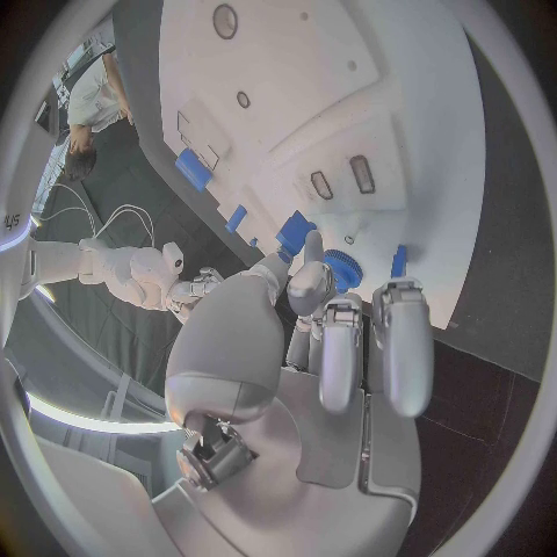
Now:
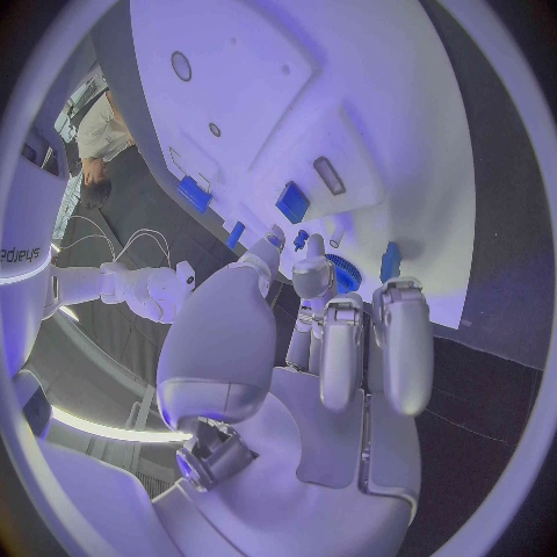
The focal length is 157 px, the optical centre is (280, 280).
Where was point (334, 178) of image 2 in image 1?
[367, 177]
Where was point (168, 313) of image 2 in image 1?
[152, 298]
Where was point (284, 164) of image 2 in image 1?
[316, 153]
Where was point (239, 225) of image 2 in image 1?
[241, 210]
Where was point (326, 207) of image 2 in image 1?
[350, 203]
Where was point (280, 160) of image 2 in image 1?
[312, 148]
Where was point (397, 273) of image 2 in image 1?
[403, 274]
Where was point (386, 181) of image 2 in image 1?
[411, 191]
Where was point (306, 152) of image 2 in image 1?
[346, 147]
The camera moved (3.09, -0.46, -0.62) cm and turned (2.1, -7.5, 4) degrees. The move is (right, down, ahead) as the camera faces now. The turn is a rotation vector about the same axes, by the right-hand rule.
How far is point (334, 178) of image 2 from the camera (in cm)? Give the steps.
In image 1: (367, 177)
Lens distortion: too large to triangulate
Depth by eye: about 8.7 cm
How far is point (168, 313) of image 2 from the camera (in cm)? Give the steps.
In image 1: (152, 298)
Lens distortion: too large to triangulate
Depth by eye: about 33.3 cm
